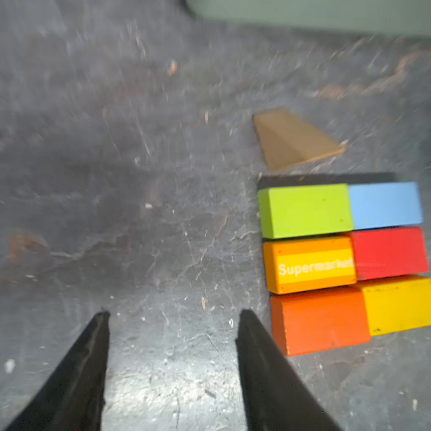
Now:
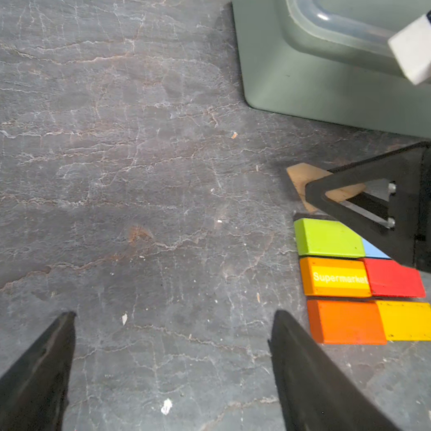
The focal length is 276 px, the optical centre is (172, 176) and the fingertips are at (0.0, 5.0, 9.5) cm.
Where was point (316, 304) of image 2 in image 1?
[280, 306]
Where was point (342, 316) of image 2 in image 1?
[314, 316]
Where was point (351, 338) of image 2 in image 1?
[324, 342]
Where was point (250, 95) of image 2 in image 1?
out of view
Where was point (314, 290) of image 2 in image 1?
[279, 288]
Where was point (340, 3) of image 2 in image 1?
out of view
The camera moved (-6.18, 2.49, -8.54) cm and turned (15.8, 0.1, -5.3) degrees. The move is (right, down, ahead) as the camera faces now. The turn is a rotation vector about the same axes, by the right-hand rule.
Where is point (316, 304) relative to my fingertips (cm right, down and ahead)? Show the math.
In image 1: (280, 306)
Lens distortion: small
Corrected for the turn = (280, 306) rotated by (-15.8, -0.1, 5.3) degrees = (283, 428)
Parallax in y = 428 − 304 = 124 px
Pixels from centre = 428 − 176 = 252 px
Depth = (focal length × move down − pixels from centre × move ahead) ÷ parallax = (276 × 2.49 − 252 × (-8.54)) ÷ 124 = (687.24 − (-2152.08)) ÷ 124 = 2839.32 ÷ 124 = 22.9 cm
Right of the camera ≈ 12.0 cm
Down from the camera ≈ 9.9 cm
Offset = (right, down, depth) − fingertips = (12.0, 9.9, 22.9) − (0.0, 5.0, 9.5) = (12.0, 4.9, 13.4) cm
If I closed now, would that point be between the fingertips? no
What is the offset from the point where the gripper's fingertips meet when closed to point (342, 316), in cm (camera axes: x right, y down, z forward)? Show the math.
In image 1: (314, 316)
Lens distortion: small
Corrected for the turn = (314, 316) rotated by (-15.8, -0.1, 5.3) degrees = (324, 447)
Parallax in y = 447 − 316 = 131 px
Pixels from centre = 447 − 176 = 271 px
Depth = (focal length × move down − pixels from centre × move ahead) ÷ parallax = (276 × 2.49 − 271 × (-8.54)) ÷ 131 = (687.24 − (-2314.34)) ÷ 131 = 3001.58 ÷ 131 = 22.9 cm
Right of the camera ≈ 14.2 cm
Down from the camera ≈ 10.9 cm
Offset = (right, down, depth) − fingertips = (14.2, 10.9, 22.9) − (0.0, 5.0, 9.5) = (14.2, 5.9, 13.4) cm
If I closed now, would that point be between the fingertips? no
